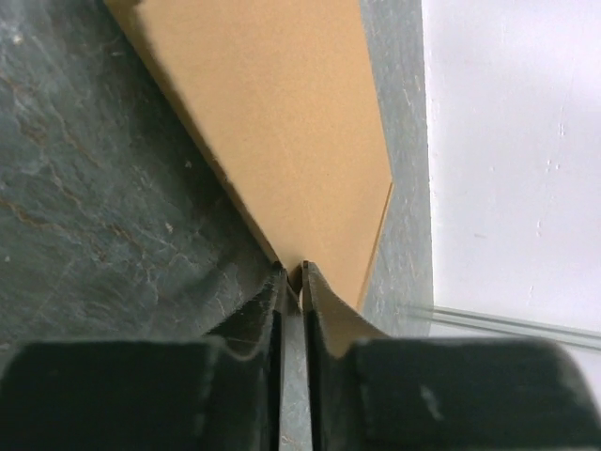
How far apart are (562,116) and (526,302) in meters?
0.373

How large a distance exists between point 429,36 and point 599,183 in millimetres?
332

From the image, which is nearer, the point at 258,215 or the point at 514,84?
the point at 258,215

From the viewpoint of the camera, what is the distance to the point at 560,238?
0.610 meters

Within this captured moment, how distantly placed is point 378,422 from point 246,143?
13.4 cm

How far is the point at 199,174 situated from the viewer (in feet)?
0.491

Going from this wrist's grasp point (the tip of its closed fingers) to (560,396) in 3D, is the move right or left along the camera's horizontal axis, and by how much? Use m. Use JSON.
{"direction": "right", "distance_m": 0.025}

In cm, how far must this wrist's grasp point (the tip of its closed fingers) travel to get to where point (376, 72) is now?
25.8

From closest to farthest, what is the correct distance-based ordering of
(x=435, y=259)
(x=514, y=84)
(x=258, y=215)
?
(x=258, y=215) < (x=514, y=84) < (x=435, y=259)

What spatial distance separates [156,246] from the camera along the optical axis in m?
0.133

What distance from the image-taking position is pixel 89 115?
109 millimetres

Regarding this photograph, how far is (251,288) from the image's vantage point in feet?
0.615

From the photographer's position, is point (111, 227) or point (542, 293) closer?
point (111, 227)

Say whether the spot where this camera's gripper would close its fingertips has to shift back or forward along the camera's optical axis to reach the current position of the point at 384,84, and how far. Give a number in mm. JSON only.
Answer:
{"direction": "forward", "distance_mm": 212}

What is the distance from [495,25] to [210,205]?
51.2 cm

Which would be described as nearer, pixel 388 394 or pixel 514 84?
pixel 388 394

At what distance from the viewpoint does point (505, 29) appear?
48.1 cm

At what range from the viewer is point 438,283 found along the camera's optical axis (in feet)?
2.554

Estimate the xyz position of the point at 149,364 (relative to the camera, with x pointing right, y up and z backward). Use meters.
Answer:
(-0.013, -0.012, -0.033)

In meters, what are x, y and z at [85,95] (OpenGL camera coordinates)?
(-0.063, 0.038, -0.107)

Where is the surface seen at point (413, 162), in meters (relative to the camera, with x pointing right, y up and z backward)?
(0.157, 0.088, -0.503)

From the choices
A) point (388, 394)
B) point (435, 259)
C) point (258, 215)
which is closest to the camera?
point (388, 394)

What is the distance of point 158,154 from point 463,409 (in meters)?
0.126

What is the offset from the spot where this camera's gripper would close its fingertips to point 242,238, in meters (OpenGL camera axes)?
(-0.025, 0.012, -0.029)

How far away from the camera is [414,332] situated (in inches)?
23.58

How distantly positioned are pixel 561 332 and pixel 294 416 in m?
0.810

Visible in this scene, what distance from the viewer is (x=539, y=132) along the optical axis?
1.748 ft
